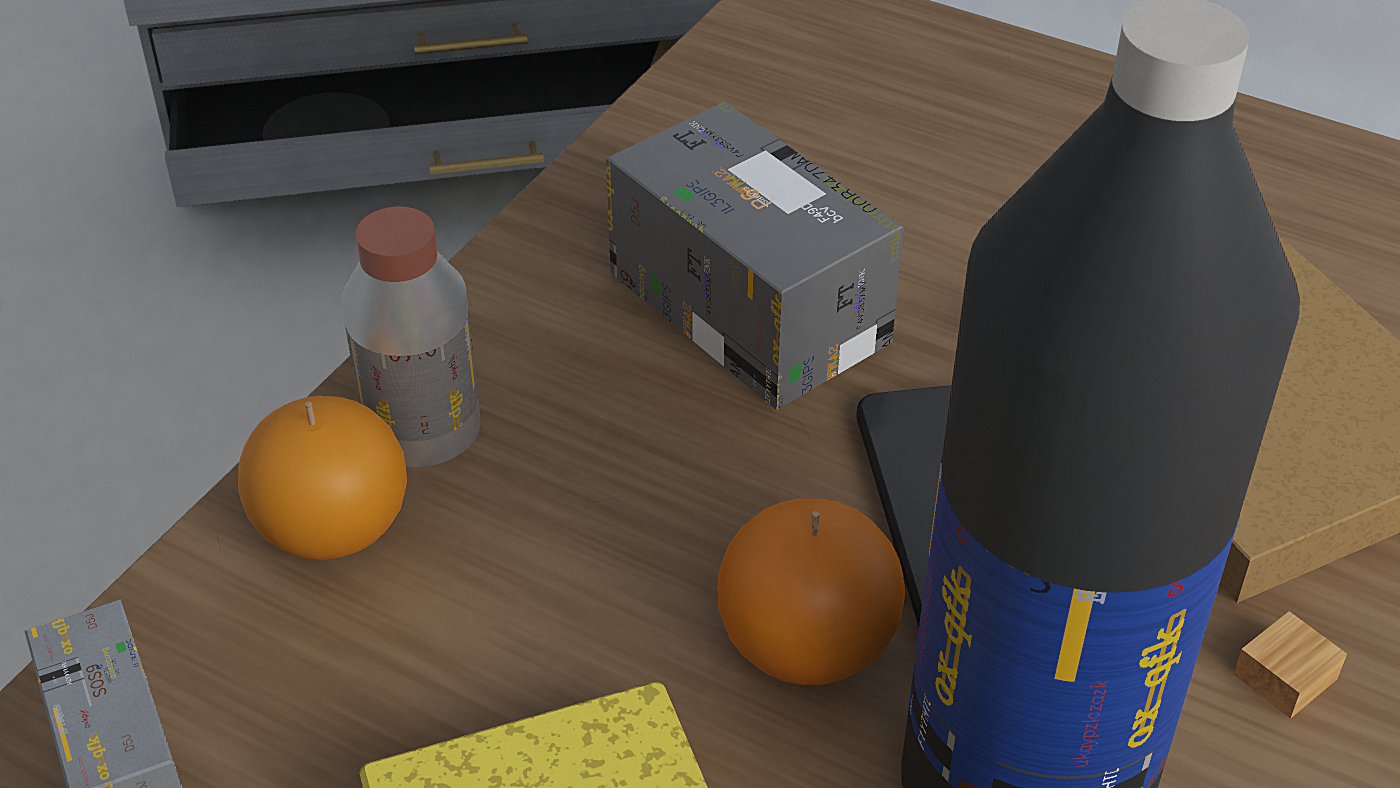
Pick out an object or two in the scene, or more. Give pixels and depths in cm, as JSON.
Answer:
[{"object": "block", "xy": [1289, 664], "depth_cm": 68.3}]

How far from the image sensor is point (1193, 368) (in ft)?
1.545

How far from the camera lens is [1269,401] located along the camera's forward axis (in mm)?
500

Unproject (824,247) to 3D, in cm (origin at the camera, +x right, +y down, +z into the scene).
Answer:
(5.1, -6.0, 77.3)

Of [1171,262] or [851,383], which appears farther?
[851,383]

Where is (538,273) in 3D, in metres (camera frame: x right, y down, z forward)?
(-0.074, -0.056, 0.864)

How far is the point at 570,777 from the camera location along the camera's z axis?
62.6 centimetres

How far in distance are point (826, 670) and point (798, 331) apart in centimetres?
16.7

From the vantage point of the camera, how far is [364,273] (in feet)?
2.375

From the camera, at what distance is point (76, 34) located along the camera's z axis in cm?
265.5

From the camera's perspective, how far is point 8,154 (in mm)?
2451

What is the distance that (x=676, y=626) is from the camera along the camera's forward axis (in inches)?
28.13

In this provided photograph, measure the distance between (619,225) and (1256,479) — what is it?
0.964ft

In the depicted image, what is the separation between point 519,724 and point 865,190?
0.370m

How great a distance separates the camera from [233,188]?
7.247 ft

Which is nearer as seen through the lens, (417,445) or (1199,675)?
(1199,675)

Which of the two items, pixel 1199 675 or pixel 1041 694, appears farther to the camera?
pixel 1199 675

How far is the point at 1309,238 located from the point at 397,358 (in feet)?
1.433
